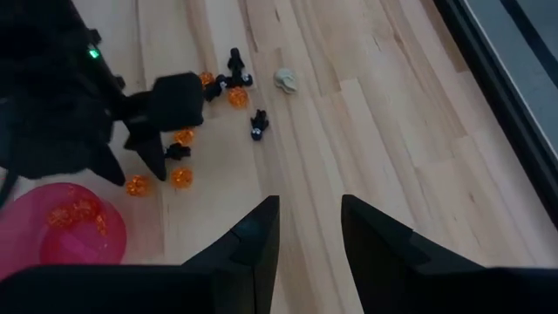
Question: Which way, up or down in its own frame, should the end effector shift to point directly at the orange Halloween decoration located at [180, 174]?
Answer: down

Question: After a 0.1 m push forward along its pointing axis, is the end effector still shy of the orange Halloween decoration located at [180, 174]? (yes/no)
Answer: yes

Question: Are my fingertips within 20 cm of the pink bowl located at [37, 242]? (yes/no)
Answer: no

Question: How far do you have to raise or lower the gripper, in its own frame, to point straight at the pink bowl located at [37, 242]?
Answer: down: 5.3 in

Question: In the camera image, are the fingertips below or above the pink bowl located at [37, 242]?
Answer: above

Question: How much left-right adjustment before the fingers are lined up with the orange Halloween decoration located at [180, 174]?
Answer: left: 4.8 in

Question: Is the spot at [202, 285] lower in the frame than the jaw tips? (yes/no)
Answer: yes

